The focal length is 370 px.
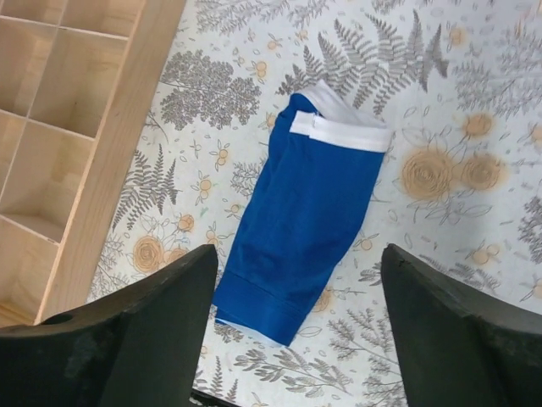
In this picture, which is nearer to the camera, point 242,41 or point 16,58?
point 242,41

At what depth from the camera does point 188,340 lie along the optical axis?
11.8 cm

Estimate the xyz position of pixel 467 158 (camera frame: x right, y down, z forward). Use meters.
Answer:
(0.160, -0.036, 0.285)

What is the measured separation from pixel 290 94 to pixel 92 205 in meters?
0.234

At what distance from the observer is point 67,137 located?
1.511 feet

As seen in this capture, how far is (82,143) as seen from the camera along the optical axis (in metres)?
0.451

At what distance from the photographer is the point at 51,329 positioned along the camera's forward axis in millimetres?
70

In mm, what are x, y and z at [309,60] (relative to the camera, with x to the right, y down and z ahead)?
(38, -138, 352)

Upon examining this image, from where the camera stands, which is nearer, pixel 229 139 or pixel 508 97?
pixel 508 97

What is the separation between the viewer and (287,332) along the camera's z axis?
0.296 m

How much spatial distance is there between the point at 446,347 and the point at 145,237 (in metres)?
0.365

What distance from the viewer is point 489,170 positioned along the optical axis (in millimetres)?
278

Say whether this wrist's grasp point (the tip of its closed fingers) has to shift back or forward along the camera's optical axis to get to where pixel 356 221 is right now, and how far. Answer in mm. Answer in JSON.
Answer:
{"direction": "forward", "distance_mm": 157}

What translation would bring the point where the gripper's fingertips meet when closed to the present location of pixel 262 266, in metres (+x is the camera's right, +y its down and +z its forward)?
(-0.017, 0.033, 0.163)

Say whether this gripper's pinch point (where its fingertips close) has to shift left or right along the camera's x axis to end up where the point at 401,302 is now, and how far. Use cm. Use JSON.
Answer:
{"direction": "right", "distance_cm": 3.3}

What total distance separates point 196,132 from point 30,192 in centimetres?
21.7

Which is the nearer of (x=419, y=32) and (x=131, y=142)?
(x=419, y=32)

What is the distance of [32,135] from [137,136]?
12.1 centimetres

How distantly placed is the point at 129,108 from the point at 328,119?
21.9 centimetres

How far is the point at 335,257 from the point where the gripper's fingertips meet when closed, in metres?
0.163

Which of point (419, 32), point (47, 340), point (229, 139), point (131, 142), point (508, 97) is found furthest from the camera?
point (131, 142)

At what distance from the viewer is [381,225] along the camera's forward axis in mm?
306

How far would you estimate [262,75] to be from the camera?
0.370m

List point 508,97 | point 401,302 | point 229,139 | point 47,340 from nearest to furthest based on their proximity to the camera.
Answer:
point 47,340 → point 401,302 → point 508,97 → point 229,139

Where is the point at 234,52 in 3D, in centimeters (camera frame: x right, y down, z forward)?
(-3.8, -15.8, 38.7)

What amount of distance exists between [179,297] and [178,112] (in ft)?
1.081

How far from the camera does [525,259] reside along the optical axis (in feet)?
0.854
